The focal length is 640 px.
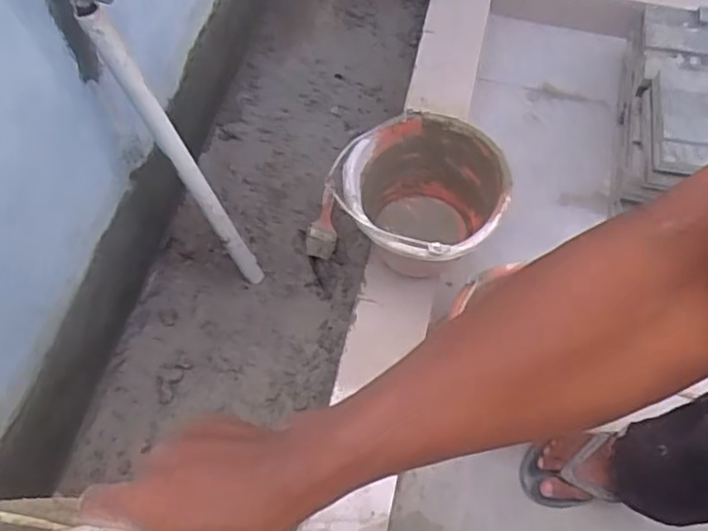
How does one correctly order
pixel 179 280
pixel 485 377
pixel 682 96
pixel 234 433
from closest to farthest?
1. pixel 485 377
2. pixel 234 433
3. pixel 682 96
4. pixel 179 280

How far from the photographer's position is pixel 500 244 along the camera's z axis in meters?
1.13

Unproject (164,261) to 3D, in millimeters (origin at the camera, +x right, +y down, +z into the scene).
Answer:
(-362, -8, 1226)

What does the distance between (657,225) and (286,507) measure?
0.23 m

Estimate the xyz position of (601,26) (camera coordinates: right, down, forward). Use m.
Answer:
(0.500, -0.483, 1.294)

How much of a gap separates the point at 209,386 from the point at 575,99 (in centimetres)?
88.7

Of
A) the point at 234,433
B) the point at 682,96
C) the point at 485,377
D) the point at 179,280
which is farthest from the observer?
the point at 179,280

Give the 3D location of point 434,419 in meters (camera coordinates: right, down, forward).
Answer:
(0.040, 0.077, 0.318)

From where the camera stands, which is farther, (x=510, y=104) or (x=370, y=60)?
(x=370, y=60)

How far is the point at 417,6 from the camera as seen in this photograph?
1.47 m

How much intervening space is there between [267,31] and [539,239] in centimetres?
69.6

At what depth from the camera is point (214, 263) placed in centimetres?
123.9

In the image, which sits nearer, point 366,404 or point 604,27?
point 366,404

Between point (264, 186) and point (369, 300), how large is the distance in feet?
1.30

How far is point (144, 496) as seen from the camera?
1.112ft

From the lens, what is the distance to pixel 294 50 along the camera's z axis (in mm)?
1349

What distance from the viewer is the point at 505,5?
1289 millimetres

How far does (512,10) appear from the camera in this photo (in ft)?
4.24

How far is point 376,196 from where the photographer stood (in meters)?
1.05

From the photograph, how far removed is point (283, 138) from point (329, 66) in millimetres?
205

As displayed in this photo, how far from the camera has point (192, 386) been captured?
1088mm

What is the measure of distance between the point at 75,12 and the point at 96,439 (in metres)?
0.67

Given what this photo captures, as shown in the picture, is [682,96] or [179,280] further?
[179,280]
